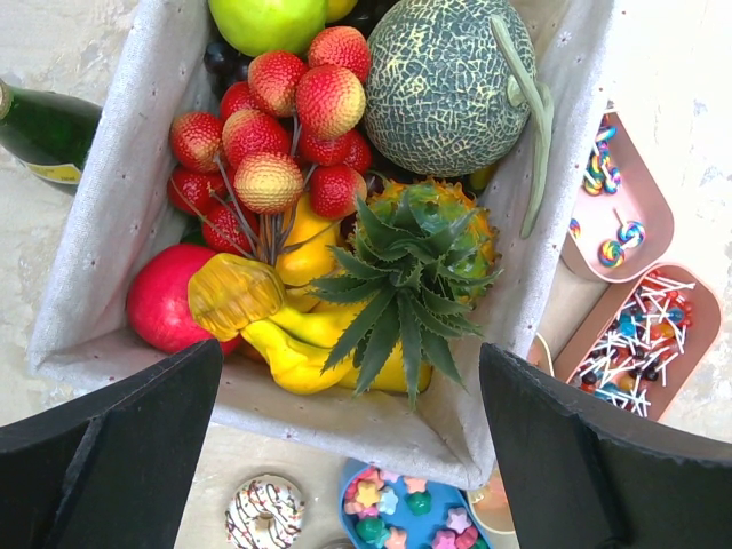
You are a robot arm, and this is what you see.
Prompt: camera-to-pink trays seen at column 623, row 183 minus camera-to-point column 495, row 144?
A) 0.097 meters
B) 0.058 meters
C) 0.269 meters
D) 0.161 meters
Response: D

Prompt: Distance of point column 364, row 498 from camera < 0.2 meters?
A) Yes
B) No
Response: B

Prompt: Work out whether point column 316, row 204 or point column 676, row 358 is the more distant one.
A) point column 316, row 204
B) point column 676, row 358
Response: B

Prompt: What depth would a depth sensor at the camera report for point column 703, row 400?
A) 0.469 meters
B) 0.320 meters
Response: A

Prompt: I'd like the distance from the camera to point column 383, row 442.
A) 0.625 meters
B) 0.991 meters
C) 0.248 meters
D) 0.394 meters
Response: C

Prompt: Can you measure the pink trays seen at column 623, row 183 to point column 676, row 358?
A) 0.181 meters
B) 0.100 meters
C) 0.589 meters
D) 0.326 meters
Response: A

